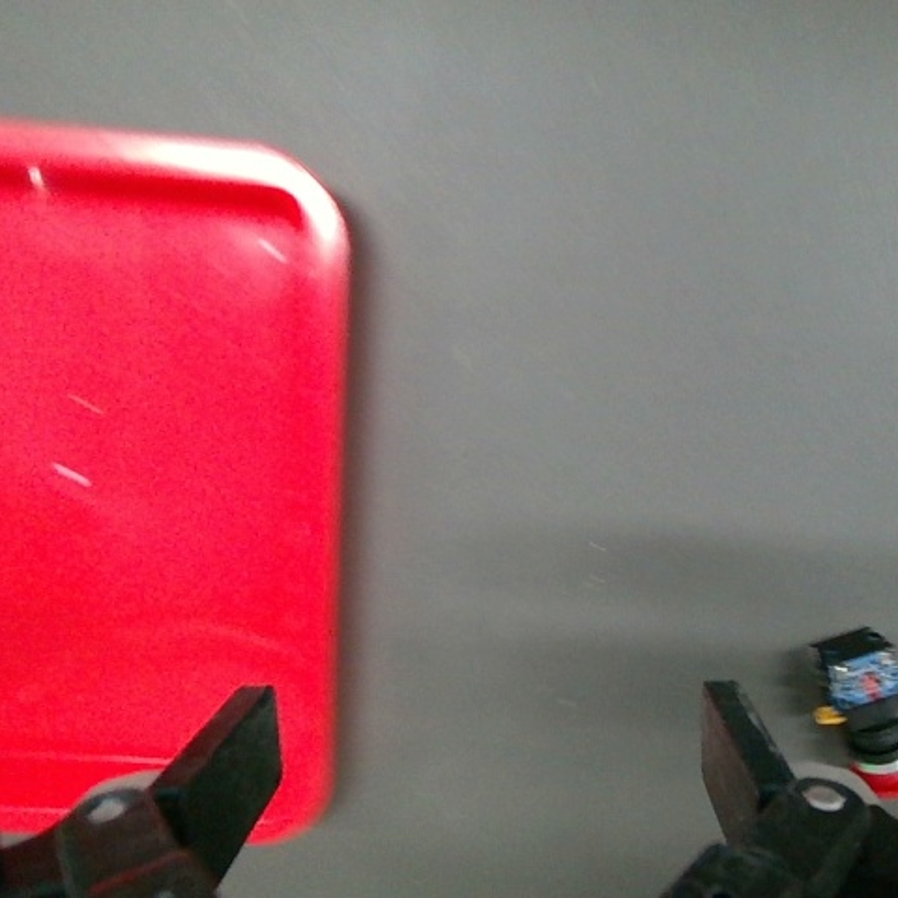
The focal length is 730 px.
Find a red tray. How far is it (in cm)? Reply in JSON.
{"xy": [124, 468], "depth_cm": 35.9}
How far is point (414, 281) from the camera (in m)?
0.35
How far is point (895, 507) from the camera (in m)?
0.37
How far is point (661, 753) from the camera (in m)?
0.39
